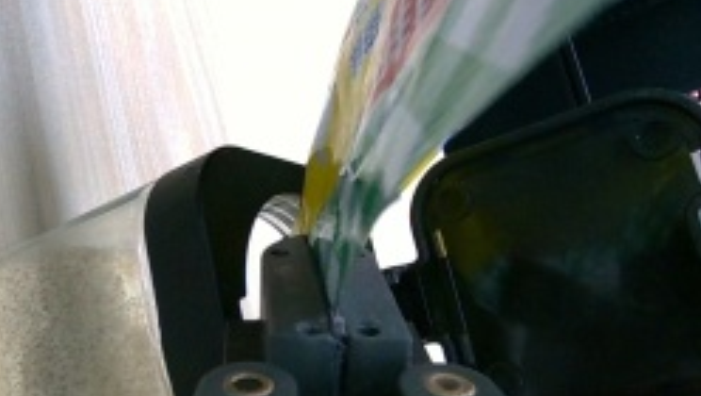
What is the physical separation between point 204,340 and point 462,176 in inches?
3.91

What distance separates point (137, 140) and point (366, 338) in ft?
0.562

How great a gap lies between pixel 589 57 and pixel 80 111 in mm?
1918

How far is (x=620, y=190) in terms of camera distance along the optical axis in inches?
6.39

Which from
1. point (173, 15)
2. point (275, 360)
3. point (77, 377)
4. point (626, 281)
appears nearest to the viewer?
point (275, 360)

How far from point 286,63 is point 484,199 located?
0.717 feet

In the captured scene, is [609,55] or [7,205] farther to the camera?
[609,55]

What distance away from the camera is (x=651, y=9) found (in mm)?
1925

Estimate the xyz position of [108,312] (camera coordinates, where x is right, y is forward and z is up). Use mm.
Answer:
(-48, 117, -23)

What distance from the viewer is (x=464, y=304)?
0.172 meters

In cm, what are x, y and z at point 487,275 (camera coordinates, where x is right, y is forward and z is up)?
(3.6, 17.2, -2.1)

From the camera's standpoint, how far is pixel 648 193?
0.160 metres

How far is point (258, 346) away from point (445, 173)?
0.108 meters

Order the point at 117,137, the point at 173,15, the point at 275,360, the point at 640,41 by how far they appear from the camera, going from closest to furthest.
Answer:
the point at 275,360 < the point at 117,137 < the point at 173,15 < the point at 640,41

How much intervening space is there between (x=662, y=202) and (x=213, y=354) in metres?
0.118

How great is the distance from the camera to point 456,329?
0.560ft

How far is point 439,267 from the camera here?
176mm

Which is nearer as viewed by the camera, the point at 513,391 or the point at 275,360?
the point at 275,360

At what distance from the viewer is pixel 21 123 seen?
0.176m

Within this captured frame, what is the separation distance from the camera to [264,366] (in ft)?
0.236

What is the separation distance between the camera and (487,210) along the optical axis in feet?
0.570

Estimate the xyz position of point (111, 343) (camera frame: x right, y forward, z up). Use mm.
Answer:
(-48, 116, -29)

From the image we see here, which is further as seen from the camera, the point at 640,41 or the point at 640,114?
the point at 640,41
